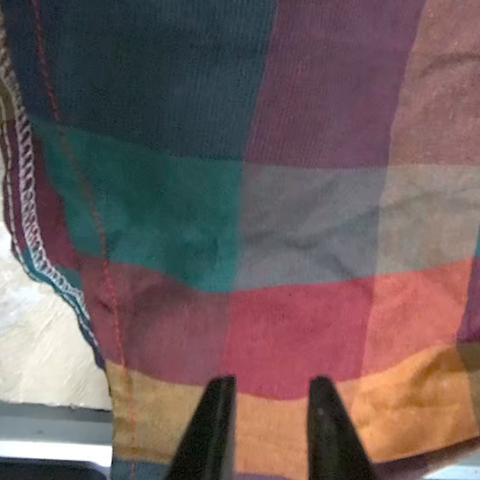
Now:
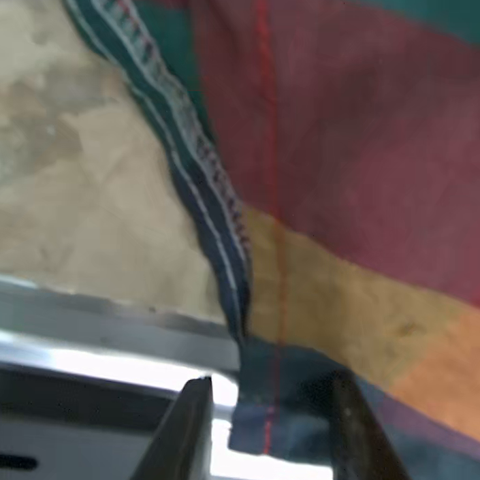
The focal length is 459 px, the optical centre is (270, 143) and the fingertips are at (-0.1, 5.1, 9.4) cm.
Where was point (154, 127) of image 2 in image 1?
[69, 305]
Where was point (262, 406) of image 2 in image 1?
[126, 467]
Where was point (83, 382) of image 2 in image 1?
[22, 463]
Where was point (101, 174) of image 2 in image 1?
[38, 332]
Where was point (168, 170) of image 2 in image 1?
[77, 324]
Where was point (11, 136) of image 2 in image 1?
out of view
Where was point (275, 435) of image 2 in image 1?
out of view
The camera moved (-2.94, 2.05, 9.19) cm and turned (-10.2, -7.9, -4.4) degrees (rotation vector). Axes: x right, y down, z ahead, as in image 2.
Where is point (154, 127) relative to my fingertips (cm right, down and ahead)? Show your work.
Match in image 1: (69, 305)
Lens distortion: small, but non-square pixels can throw off triangulation
Estimated depth ≈ 7.7 cm
Right of the camera = (x - centre x) × depth / focal length = (154 - 270) × 7.7 / 459 = -1.9 cm
Down from the camera = (y - centre y) × depth / focal length = (127 - 143) × 7.7 / 459 = -0.3 cm
Offset = (right, down, depth) - fingertips = (-1.9, -0.3, 7.7) - (-0.1, 5.1, 9.4) = (-1.8, -5.4, -1.7) cm
Between the fingers? no
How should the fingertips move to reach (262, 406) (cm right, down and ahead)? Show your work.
Match in image 1: (126, 467)
Lens distortion: small, but non-square pixels can throw off triangulation
Estimated depth ≈ 10.3 cm
Right of the camera ≈ -0.2 cm
Down from the camera ≈ 5.5 cm
Offset = (right, down, depth) - fingertips = (-0.2, 5.5, 10.3) - (-0.1, 5.1, 9.4) = (-0.1, 0.4, 0.9) cm
Between the fingers? maybe
